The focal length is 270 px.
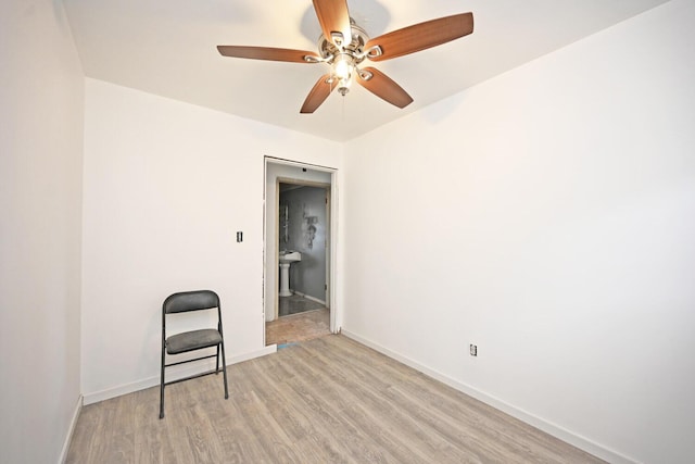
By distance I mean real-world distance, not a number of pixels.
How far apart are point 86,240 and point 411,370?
293 cm

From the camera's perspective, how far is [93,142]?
6.91ft

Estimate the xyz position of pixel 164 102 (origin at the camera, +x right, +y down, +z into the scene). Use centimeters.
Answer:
(-159, -113, 239)

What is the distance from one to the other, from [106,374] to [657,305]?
3657mm

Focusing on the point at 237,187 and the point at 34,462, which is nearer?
the point at 34,462

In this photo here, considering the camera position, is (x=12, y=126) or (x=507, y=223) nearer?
(x=12, y=126)

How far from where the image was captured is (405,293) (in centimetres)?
279

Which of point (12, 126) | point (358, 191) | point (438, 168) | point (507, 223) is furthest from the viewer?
point (358, 191)

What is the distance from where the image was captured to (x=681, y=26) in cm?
139

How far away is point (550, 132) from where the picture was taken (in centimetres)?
182

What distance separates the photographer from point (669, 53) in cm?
143

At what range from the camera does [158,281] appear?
2.36 metres

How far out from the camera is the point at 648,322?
1.48m

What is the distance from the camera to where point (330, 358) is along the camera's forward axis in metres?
2.88

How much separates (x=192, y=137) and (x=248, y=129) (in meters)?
0.54

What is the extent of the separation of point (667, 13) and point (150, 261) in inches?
146

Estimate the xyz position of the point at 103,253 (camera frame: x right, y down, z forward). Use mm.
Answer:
(-1891, 168, 2133)

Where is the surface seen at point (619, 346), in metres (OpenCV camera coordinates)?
(1.55, 0.65, 1.57)

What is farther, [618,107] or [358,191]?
[358,191]

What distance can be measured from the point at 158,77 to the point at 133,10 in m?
0.69

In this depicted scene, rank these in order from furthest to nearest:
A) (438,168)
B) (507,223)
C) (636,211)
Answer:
(438,168)
(507,223)
(636,211)

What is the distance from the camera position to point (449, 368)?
7.87ft

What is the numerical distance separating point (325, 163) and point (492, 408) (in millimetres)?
2943
